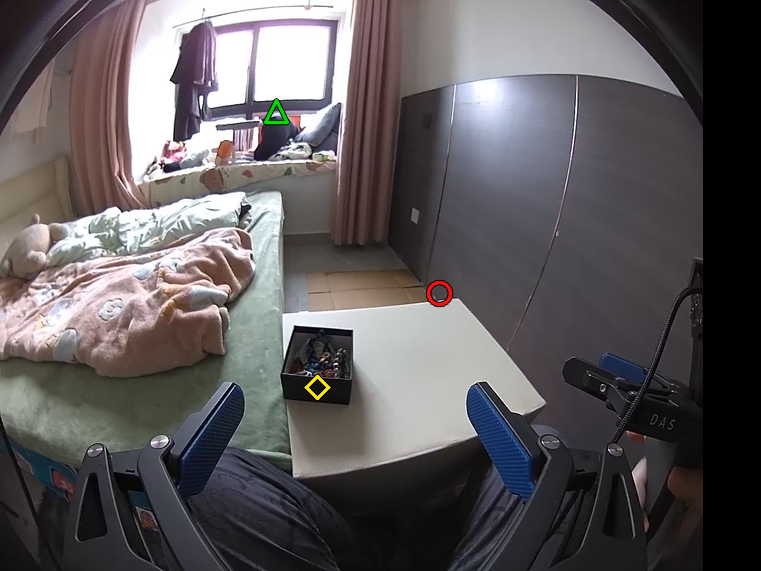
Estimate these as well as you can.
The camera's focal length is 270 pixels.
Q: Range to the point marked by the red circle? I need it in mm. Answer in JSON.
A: {"estimate_mm": 1425}
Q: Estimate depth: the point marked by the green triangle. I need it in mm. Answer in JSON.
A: {"estimate_mm": 2116}
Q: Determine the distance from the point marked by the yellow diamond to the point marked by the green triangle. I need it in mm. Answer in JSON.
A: {"estimate_mm": 2788}
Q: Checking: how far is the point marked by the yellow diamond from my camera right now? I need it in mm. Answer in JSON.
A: {"estimate_mm": 375}
